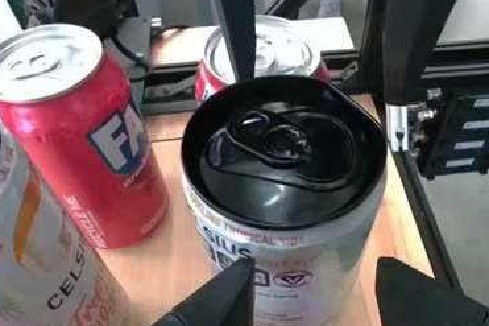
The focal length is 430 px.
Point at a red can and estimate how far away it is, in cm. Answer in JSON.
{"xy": [86, 135], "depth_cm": 19.6}
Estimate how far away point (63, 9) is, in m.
0.42
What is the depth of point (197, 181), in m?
0.11
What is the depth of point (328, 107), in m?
0.12
